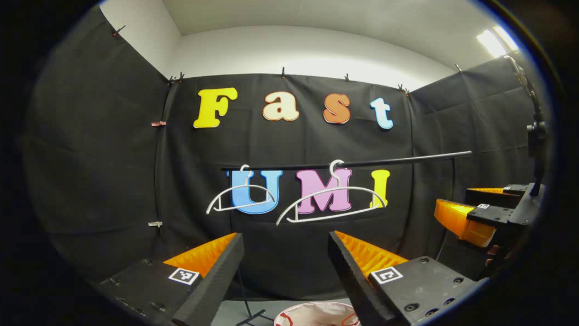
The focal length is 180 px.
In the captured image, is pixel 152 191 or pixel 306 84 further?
pixel 306 84

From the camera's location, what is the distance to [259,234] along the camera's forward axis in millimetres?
944

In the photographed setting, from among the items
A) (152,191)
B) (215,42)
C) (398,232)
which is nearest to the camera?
(152,191)

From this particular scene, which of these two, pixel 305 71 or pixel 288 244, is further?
pixel 305 71

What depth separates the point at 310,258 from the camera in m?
0.937

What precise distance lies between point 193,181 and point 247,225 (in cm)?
43.9

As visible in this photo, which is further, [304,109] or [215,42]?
[215,42]

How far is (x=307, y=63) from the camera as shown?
1.575 metres

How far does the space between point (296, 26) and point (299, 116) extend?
5.856ft

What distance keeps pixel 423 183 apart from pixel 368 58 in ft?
5.647

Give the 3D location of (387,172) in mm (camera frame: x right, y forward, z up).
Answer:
(680, 1094, -87)

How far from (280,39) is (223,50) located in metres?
0.700

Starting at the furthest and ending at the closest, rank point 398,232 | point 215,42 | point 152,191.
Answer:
point 215,42 → point 398,232 → point 152,191

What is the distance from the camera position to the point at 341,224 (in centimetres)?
96.9

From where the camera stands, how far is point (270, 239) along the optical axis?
0.945 m

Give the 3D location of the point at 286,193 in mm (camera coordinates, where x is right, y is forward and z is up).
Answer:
(-18, 1004, -203)

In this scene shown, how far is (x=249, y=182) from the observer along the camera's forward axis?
995mm

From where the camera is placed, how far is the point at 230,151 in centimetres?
102.7

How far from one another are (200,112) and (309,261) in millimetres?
1292

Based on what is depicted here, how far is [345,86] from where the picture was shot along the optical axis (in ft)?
3.891

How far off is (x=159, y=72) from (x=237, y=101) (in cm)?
67.9

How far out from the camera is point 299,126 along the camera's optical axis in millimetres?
1109

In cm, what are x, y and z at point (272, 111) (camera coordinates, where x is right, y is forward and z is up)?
(-10.8, 110.4, 38.0)
